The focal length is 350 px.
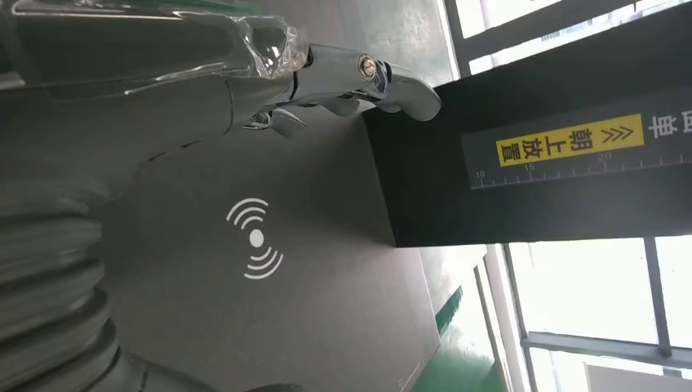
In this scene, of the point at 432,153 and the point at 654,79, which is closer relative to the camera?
the point at 654,79

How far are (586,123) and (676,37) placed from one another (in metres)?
0.07

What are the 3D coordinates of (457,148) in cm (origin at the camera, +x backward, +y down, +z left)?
(-32.0, -4.7, -10.0)

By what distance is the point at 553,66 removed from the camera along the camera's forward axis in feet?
0.85

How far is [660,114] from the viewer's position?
0.23 metres

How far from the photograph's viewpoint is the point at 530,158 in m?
0.28

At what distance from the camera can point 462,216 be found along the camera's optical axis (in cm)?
33.4

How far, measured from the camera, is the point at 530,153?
28.4 centimetres

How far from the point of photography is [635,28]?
229mm

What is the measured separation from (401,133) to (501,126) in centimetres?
9.6

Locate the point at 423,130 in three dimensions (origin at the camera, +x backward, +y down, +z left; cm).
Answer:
(-33.5, -6.6, -7.2)

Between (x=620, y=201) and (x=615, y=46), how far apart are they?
108mm

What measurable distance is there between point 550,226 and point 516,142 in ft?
0.25

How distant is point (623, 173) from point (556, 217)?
5.5 centimetres

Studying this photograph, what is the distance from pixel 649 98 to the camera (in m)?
0.23

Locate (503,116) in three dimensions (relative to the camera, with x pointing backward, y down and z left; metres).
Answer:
(-0.289, -0.068, -0.129)

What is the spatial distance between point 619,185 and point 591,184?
17mm

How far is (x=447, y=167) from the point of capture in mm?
330

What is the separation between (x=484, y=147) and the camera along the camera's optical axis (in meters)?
0.30
